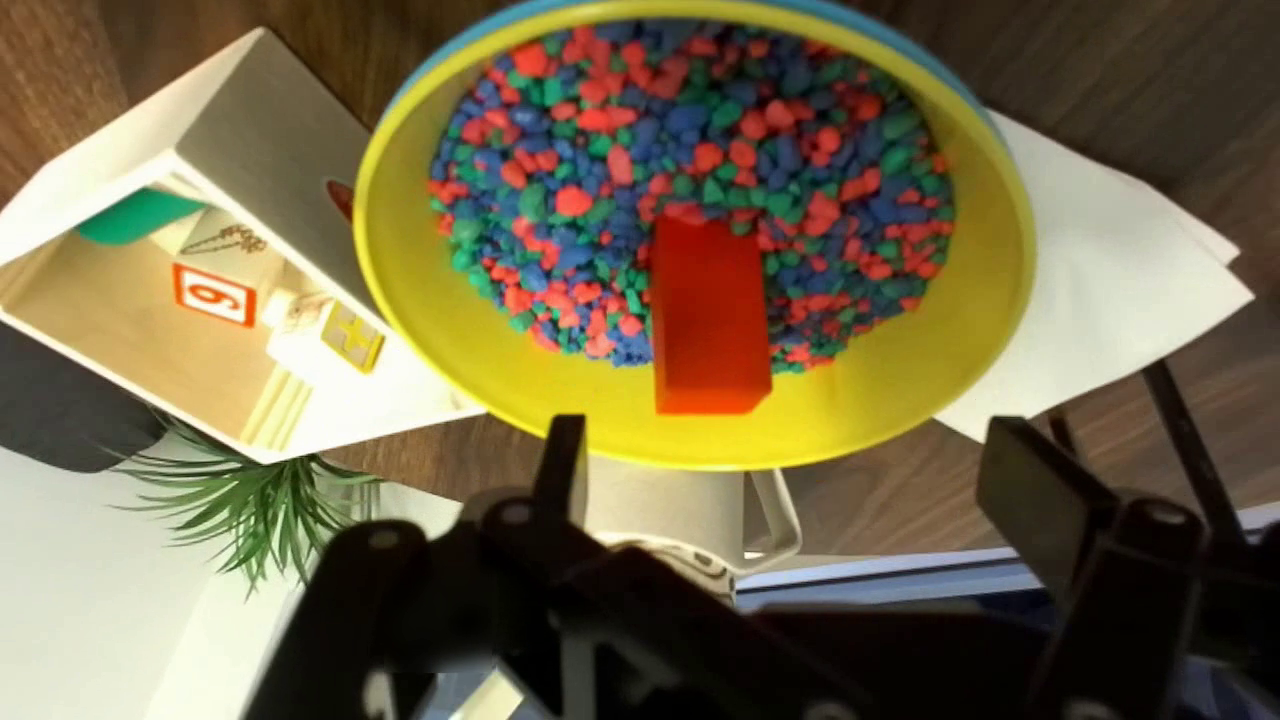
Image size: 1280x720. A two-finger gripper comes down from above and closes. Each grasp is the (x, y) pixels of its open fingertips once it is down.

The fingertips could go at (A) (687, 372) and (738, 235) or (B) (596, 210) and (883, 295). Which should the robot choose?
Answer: A

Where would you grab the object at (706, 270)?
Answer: [[616, 301], [808, 314]]

